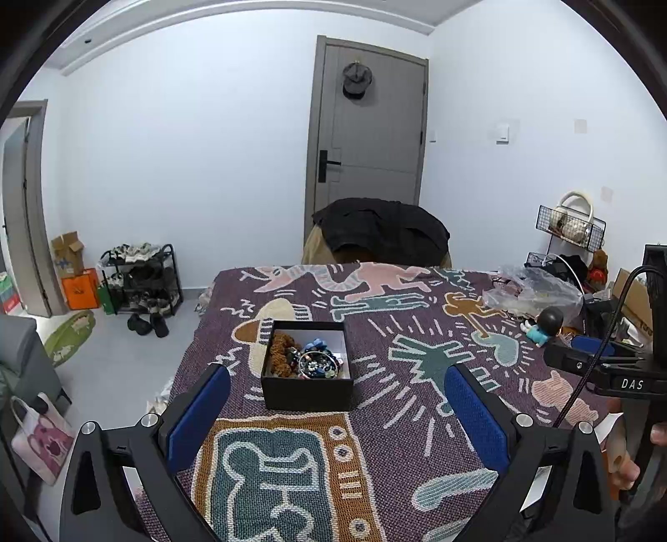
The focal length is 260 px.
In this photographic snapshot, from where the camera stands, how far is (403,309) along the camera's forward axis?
1.713ft

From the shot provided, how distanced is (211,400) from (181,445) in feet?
0.086

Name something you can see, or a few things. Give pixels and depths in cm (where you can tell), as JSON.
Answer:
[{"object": "shoe rack", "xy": [141, 278], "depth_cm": 146.6}, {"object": "dark round bracelet", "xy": [318, 362]}, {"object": "black jacket", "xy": [379, 233], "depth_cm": 83.9}, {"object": "brown bead string", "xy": [280, 355]}, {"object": "small dark-haired figurine", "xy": [544, 327], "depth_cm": 39.0}, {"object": "crumpled clear plastic bag", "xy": [530, 292]}]

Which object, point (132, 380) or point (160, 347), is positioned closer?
point (132, 380)

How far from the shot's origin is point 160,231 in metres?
1.550

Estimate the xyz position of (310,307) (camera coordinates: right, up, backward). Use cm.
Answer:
(-5.1, -3.4, -51.0)

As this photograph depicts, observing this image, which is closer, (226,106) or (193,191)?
(226,106)

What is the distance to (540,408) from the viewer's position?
0.269 metres

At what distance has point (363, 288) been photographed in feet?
1.965

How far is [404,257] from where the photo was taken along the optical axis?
0.817 meters

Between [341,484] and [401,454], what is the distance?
0.076 metres

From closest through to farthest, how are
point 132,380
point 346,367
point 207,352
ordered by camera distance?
1. point 346,367
2. point 207,352
3. point 132,380

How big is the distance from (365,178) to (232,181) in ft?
3.081

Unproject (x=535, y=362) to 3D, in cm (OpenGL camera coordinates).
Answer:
(37.7, -13.7, -36.3)

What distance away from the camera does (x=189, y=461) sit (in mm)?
62

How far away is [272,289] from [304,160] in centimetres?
135.3

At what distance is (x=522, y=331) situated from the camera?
45.9 cm

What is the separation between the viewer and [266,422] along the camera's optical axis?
262 mm
